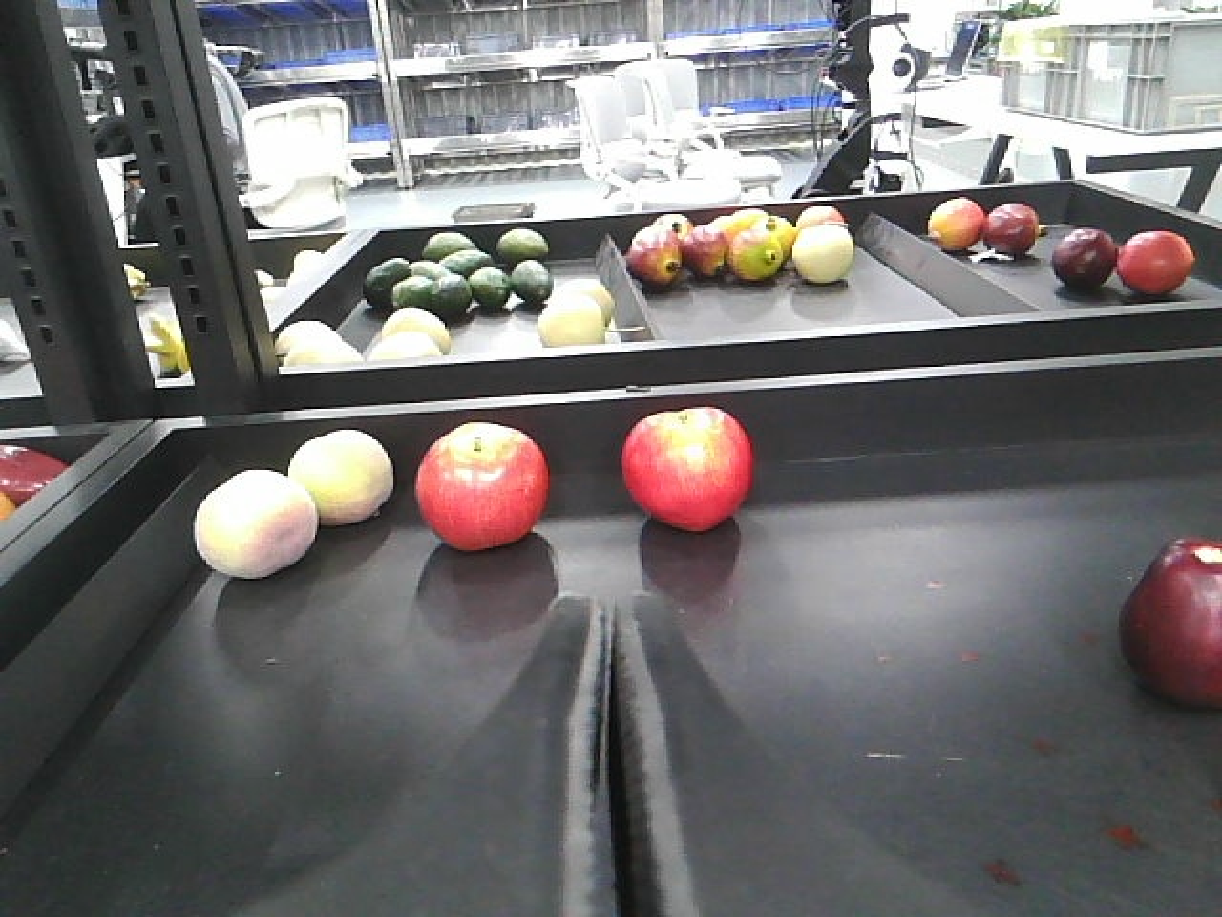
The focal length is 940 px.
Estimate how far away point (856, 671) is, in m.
0.546
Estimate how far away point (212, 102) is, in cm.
79.2
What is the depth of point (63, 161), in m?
0.785
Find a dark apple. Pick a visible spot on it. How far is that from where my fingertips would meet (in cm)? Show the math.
Where the fingertips would meet: pixel (608, 667), depth: about 12.0 cm
Dark apple: pixel (1175, 621), depth: about 47.6 cm
Forward = object depth - fingertip depth = 47.6 - 12.0 = 35.6 cm
Right of the fingertips: about 28.4 cm
Down from the fingertips: about 6.5 cm
Distance = sqrt(forward^2 + right^2 + down^2) = sqrt(35.6^2 + 28.4^2 + 6.5^2) = 46.0 cm
